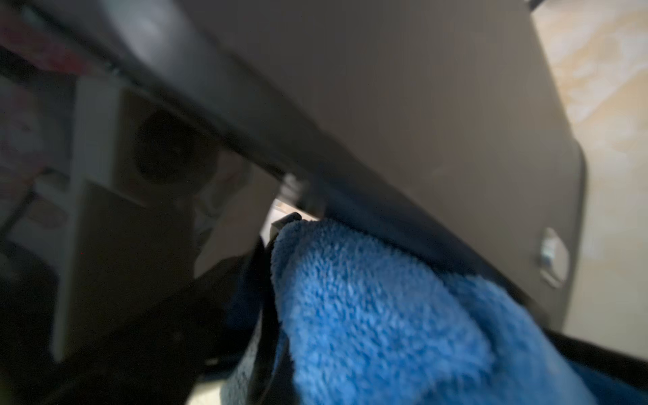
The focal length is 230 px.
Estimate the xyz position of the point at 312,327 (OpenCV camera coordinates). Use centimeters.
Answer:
(-0.1, 3.2, 5.8)

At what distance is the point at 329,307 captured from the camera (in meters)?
0.059

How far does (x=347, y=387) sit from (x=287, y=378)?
15 millimetres

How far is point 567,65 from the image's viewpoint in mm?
150

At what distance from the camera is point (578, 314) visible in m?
0.104

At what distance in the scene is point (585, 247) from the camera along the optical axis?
0.111 m

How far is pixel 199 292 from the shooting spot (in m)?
0.066

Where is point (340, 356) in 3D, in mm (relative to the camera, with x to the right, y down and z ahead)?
(6, 36, 54)

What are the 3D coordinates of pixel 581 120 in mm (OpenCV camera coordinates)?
(157, -40, 133)

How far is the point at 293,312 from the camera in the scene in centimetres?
6.2

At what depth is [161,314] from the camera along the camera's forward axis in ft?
0.197

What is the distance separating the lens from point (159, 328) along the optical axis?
5.8 centimetres

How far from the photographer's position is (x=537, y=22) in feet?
0.574
